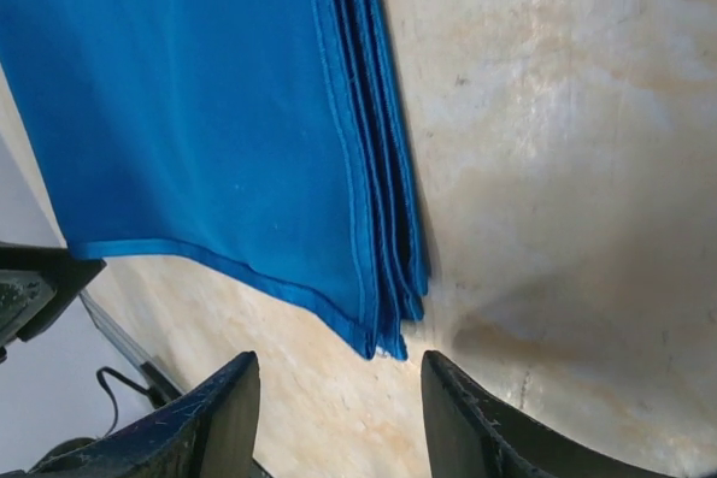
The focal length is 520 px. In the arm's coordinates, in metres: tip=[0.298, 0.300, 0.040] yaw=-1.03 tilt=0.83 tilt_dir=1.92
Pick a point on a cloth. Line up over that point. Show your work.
Cloth: at (210, 104)
Going straight down, the gripper lands at: (370, 338)
Gap right in the image ≈ -0.083 m
Gap up in the image ≈ 0.045 m
Image right, in the arm's axes = (cos(yaw), sin(yaw)) = (cos(-1.03), sin(-1.03)) = (0.515, -0.857)
Image up, in the arm's axes = (-sin(yaw), cos(yaw)) = (0.857, 0.515)
Move = gap right × image right + gap up × image up = -0.083 × (0.515, -0.857) + 0.045 × (0.857, 0.515) = (-0.004, 0.094) m
Goal = tip + move = (0.298, 0.300) + (-0.004, 0.094) = (0.294, 0.394) m
Length of the move = √((-0.004)² + 0.094²) = 0.094 m
Already lined up (within 0.02 m)? 0.094 ≥ 0.02, so no
